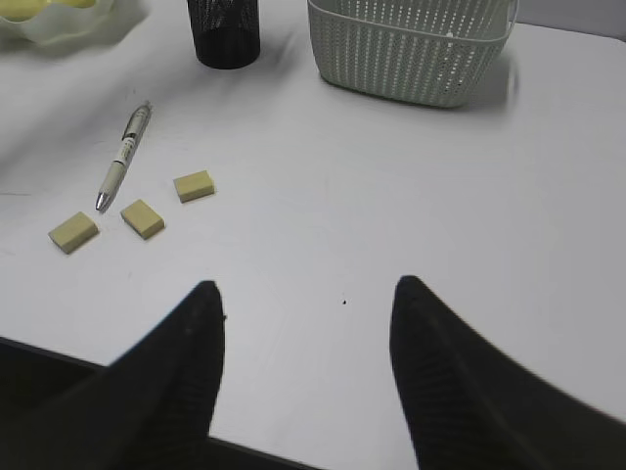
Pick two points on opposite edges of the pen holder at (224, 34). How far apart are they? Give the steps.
True size: about 7.2 cm
Edges: (193, 34), (259, 34)
Size in pixels = 259 - 193 = 66 px
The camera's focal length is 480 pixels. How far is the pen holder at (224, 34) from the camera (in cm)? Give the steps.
Distance = focal length * true size / size in pixels = 480 * 7.2 / 66 = 52.4 cm
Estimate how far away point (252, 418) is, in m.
0.311
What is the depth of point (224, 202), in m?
0.421
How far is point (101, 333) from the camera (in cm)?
34.5
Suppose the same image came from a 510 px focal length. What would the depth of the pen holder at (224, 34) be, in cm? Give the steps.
Distance = focal length * true size / size in pixels = 510 * 7.2 / 66 = 55.6 cm
